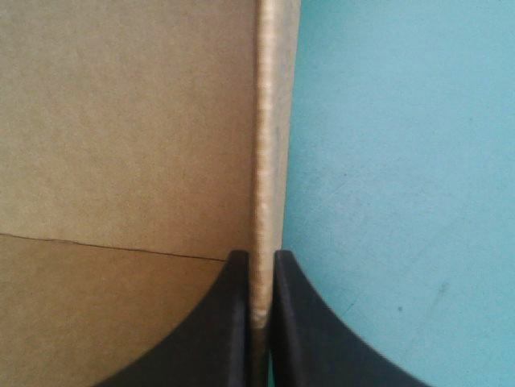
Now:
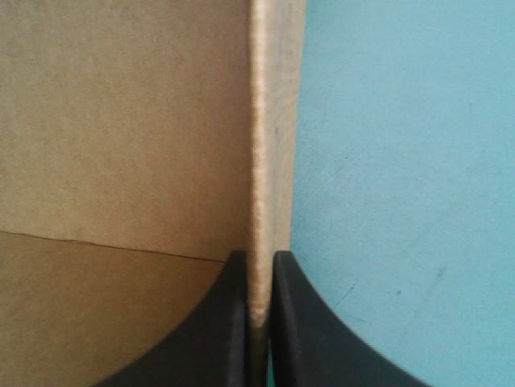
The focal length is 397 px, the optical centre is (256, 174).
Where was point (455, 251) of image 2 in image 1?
[458, 267]
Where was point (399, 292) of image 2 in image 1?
[400, 308]
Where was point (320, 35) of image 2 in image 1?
[319, 55]
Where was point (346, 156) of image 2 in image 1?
[345, 173]
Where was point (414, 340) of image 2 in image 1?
[416, 357]
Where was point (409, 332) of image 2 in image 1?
[412, 349]
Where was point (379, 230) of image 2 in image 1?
[379, 246]
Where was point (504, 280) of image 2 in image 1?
[509, 296]
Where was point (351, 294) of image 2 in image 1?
[352, 310]
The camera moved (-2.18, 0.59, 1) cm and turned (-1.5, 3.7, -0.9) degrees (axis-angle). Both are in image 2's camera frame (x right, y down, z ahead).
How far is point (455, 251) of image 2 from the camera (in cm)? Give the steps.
Same point in image 1: (458, 267)
Lens distortion: small
Corrected for the turn = (458, 267) rotated by (1.5, -3.7, 0.9) degrees = (424, 256)
Disparity in x = 424 - 455 = -31 px
Pixels from centre = 424 - 256 = 168 px
Depth = (focal length * move right - pixels from centre * move ahead) / disparity = (397 * (-2.18) - 168 * 1) / (-31) = (-865.46 - 168) / (-31) = -1033.46 / (-31) = 33.3 cm
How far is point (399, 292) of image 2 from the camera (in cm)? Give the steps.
Same point in image 1: (400, 308)
Lens distortion: small
Corrected for the turn = (400, 308) rotated by (1.5, -3.7, 0.9) degrees = (369, 296)
Disparity in x = 369 - 399 = -30 px
Pixels from centre = 369 - 256 = 113 px
Depth = (focal length * move right - pixels from centre * move ahead) / disparity = (397 * (-2.18) - 113 * 1) / (-30) = (-865.46 - 113) / (-30) = -978.46 / (-30) = 32.6 cm
